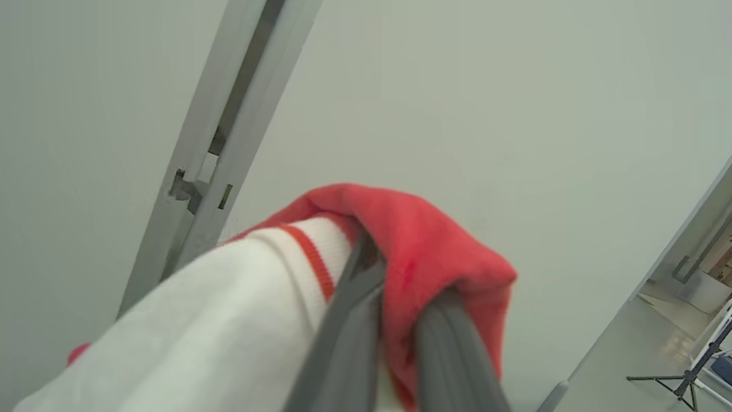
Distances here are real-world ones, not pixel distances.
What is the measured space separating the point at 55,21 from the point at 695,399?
245.1cm

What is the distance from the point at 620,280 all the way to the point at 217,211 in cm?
85.7

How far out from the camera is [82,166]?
1.497 feet

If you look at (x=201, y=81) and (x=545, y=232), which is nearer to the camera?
(x=201, y=81)

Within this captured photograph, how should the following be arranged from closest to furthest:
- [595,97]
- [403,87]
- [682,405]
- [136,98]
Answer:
[136,98]
[403,87]
[595,97]
[682,405]

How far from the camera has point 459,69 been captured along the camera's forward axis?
0.54m

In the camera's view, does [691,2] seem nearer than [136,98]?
No

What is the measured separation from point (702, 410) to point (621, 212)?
165.0 cm

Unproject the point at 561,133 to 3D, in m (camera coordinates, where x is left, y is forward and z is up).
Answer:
(-0.315, 0.636, 0.117)

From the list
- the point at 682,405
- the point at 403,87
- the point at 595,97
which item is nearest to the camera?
the point at 403,87

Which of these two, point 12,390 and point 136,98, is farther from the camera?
point 12,390

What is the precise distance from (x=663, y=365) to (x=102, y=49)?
8.660 feet

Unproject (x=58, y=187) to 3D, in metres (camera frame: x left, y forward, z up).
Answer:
(0.343, 0.456, 0.020)

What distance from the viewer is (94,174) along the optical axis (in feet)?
1.52

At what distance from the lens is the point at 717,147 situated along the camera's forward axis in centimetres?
78.7

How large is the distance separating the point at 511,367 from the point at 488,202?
443 millimetres

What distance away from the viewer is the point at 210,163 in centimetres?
50.1

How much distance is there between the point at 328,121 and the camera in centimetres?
52.2

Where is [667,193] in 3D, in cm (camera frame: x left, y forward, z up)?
(-62.3, 79.4, 2.6)

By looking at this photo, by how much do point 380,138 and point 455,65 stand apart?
137 mm

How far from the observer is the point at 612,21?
57.3 cm

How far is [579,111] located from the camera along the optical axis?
627 mm

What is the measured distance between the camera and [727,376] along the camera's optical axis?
6.806 feet
